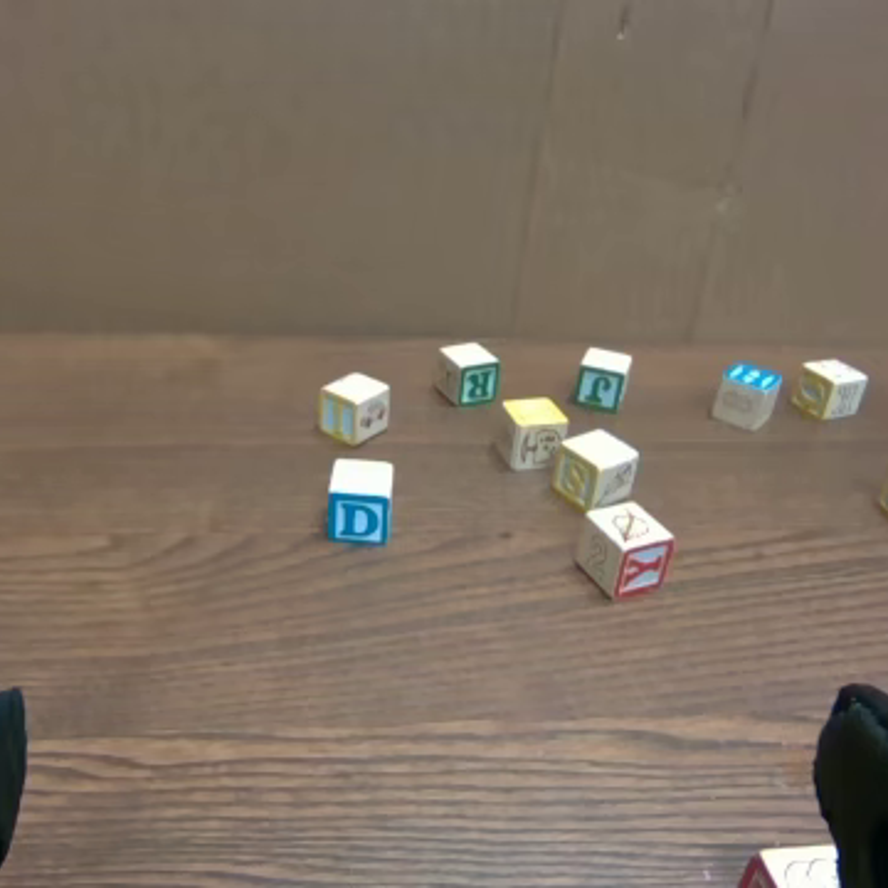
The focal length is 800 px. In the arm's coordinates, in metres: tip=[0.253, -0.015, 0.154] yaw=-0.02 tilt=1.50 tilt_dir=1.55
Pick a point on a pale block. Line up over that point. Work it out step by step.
Pale block: at (625, 541)
Where the gripper would land: below the image
Gap right in the image ≈ 0.113 m
Gap up in the image ≈ 0.223 m
Image right, in the arm's axes = (cos(yaw), sin(yaw)) = (cos(-0.02), sin(-0.02)) = (1.000, -0.020)
Image up, in the arm's axes = (-sin(yaw), cos(yaw)) = (0.020, 1.000)
Move = gap right × image right + gap up × image up = 0.113 × (1.000, -0.020) + 0.223 × (0.020, 1.000) = (0.117, 0.221) m
Goal = tip + move = (0.253, -0.015) + (0.117, 0.221) = (0.370, 0.206) m
Length of the move = √(0.117² + 0.221²) = 0.250 m
Lined up before the move (within 0.02 m)? 0.250 ≥ 0.02, so no
